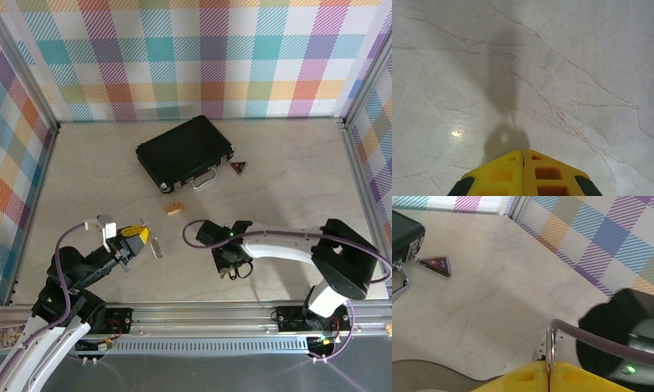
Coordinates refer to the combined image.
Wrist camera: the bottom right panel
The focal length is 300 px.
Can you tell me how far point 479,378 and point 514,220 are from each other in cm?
73.0

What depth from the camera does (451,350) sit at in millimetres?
424

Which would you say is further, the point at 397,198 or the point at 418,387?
the point at 397,198

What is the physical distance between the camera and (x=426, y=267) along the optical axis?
552 mm

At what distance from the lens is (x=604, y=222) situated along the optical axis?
0.854m

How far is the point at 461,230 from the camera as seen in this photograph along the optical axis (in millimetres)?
738

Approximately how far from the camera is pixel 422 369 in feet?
1.247

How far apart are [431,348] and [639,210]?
655 mm

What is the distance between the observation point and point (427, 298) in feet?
1.599

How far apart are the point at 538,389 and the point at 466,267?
553mm

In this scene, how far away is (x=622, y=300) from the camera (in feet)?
0.708

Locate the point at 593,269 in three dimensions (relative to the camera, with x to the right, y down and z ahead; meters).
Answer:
(0.218, -0.076, 0.902)

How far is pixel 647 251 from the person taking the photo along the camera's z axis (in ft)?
2.587

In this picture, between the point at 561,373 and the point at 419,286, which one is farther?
the point at 419,286

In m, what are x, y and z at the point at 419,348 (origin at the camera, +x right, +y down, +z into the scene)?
(-0.134, 0.070, 0.404)

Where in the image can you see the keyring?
[548,349]

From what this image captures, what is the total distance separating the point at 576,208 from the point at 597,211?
0.071 m

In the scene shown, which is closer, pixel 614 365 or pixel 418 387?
pixel 614 365
